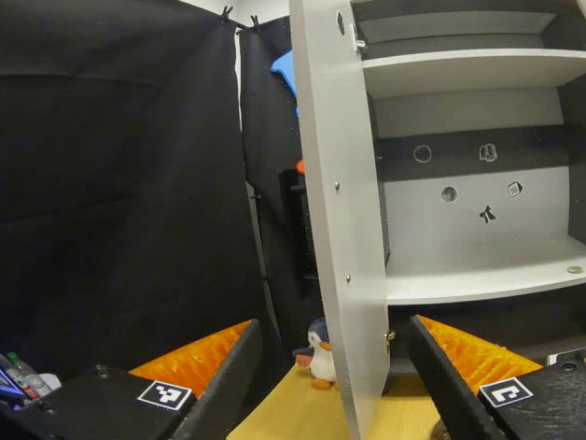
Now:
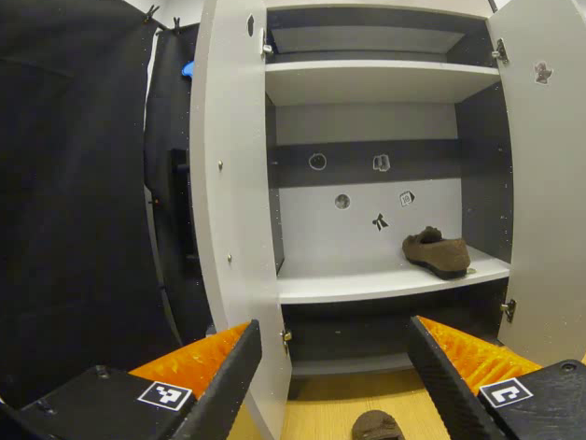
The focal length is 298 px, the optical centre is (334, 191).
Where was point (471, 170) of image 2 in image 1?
[578, 157]
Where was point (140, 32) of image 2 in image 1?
[219, 34]
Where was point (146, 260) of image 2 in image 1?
[251, 254]
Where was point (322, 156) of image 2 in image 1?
[426, 148]
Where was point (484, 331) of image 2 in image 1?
[579, 332]
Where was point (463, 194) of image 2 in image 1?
[570, 184]
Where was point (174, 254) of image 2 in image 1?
[279, 247]
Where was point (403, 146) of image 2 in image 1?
[508, 134]
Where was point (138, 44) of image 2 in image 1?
[220, 46]
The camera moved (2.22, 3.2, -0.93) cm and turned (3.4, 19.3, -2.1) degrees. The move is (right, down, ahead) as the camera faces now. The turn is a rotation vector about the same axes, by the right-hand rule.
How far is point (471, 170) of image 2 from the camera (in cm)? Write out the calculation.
In image 1: (578, 157)
Lens distortion: too large to triangulate
Depth by eye ≈ 75.0 cm
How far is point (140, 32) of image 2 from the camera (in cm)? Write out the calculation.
In image 1: (219, 34)
Lens distortion: too large to triangulate
Depth by eye ≈ 86.4 cm
